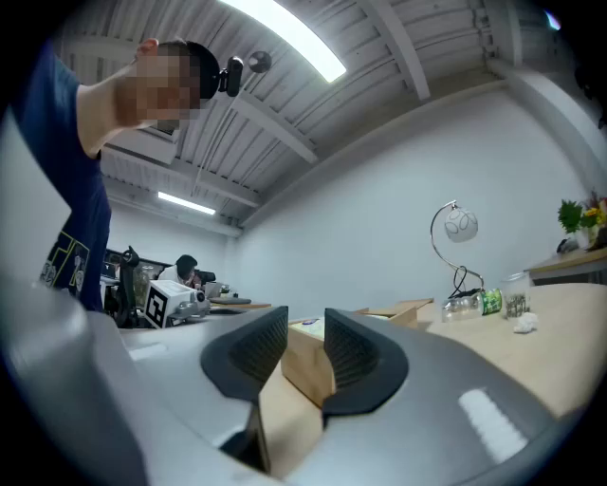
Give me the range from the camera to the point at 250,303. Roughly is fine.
1.29 m.
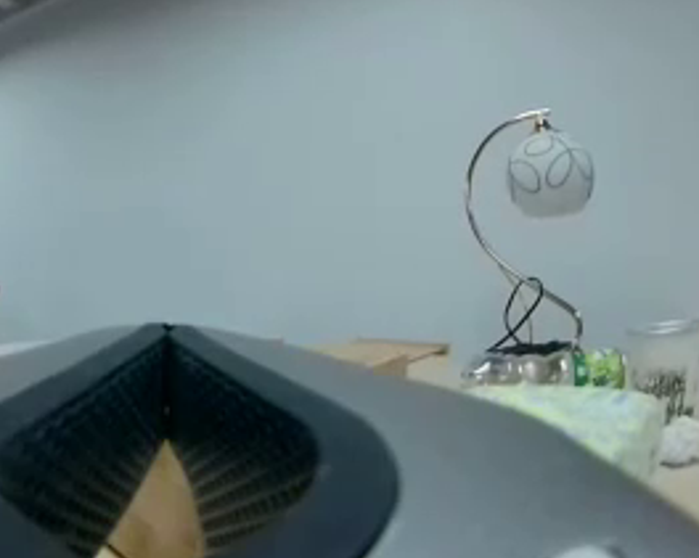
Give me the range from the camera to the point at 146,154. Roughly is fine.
1.45 m.
